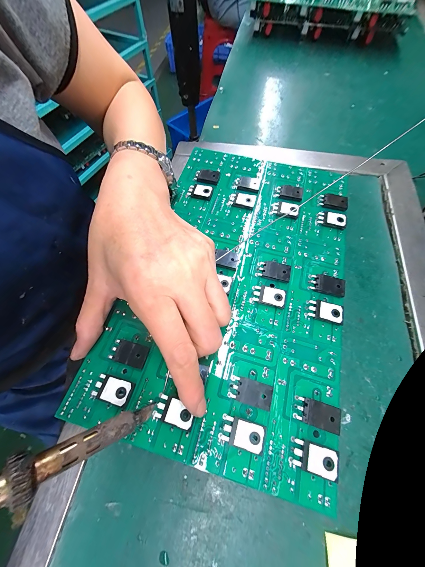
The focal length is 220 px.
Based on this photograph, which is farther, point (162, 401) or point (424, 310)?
point (424, 310)

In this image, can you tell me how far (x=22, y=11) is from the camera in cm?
15.0

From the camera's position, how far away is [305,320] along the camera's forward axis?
168mm

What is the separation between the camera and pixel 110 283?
14.0 cm

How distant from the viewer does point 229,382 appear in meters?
0.149

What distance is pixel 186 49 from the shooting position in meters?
0.593

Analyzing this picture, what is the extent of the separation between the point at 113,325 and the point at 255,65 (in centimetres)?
54.9

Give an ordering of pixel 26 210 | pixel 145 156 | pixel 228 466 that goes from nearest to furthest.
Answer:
pixel 228 466
pixel 26 210
pixel 145 156

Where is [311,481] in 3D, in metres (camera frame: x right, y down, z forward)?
(0.058, 0.116, 0.127)

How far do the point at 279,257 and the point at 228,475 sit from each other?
15.9cm

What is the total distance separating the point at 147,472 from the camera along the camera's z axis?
0.152 m

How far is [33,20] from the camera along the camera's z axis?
155 millimetres

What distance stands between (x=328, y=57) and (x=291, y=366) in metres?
0.599

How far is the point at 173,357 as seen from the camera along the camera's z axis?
0.382ft

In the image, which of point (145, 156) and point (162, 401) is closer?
point (162, 401)

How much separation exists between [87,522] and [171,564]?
0.059 meters

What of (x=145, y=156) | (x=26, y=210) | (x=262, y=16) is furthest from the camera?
(x=262, y=16)

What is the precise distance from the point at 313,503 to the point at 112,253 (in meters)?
0.184

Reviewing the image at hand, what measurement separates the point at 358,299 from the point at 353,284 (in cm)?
1.6

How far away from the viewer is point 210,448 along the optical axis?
0.132m

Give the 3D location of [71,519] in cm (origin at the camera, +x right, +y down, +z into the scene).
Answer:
(-9.1, 15.2, 13.9)

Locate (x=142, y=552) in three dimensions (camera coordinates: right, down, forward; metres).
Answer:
(-0.044, 0.167, 0.134)

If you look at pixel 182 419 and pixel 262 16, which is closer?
pixel 182 419
